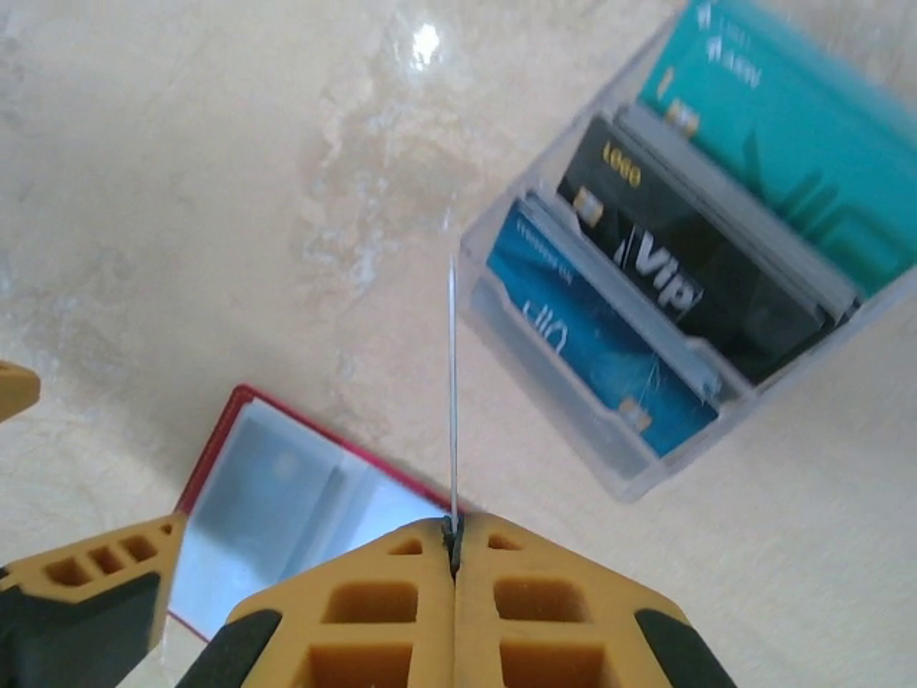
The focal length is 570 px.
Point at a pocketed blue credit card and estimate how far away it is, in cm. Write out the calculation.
Pixel: (568, 314)
Endpoints: (501, 226), (683, 440)
Size in pixels = sqrt((683 - 501)**2 + (440 - 226)**2) = 281 px
Real size ~ 9.1 cm
Distance from the camera = focal length * real size / size in pixels = 570 * 9.1 / 281 = 18.5 cm
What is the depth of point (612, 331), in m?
0.178
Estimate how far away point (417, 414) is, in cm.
23.7
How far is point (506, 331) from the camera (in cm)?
23.4
